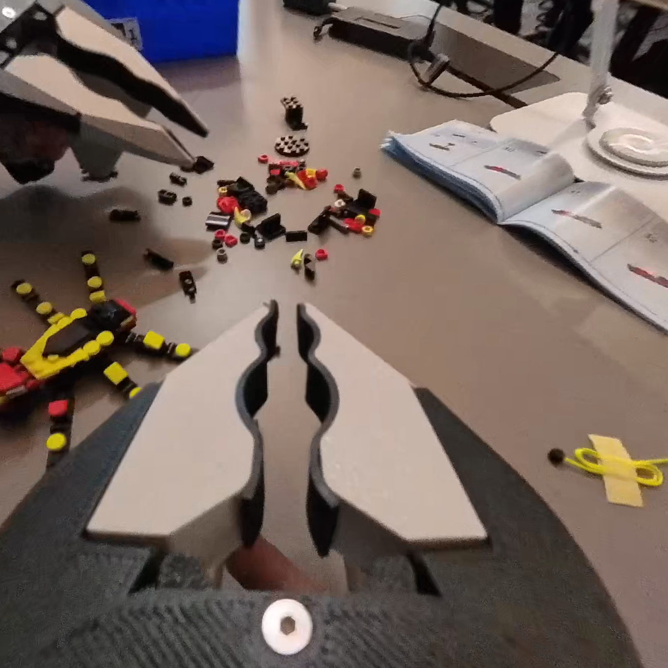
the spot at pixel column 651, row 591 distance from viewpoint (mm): 186
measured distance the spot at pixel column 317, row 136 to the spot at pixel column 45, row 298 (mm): 279
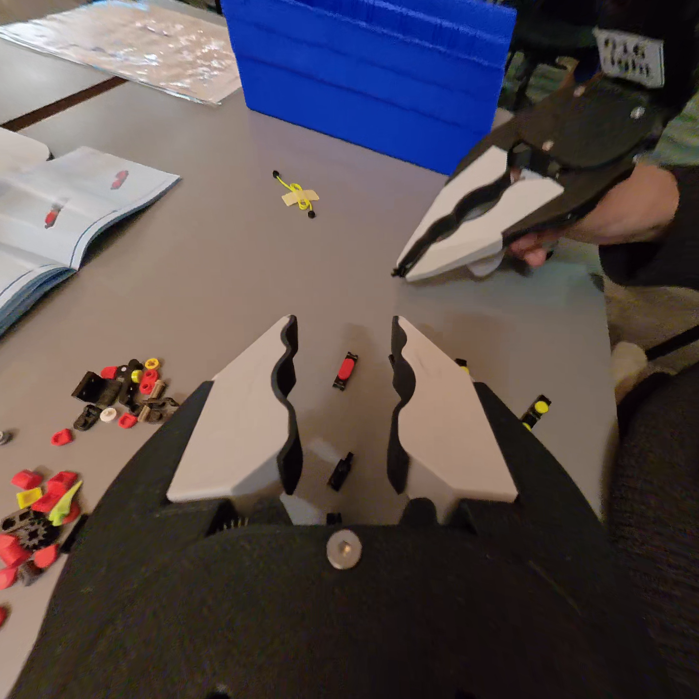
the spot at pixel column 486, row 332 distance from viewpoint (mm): 239
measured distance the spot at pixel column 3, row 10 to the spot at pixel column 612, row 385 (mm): 3705
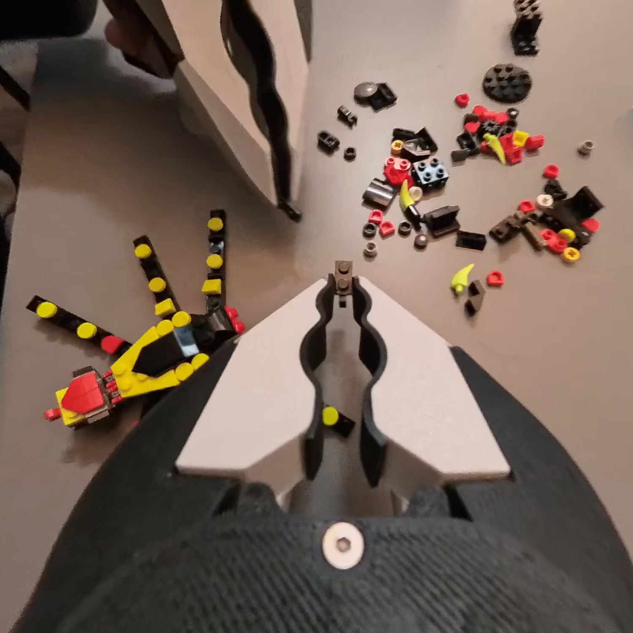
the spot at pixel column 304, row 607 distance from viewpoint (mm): 45
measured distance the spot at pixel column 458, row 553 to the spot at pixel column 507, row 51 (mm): 310
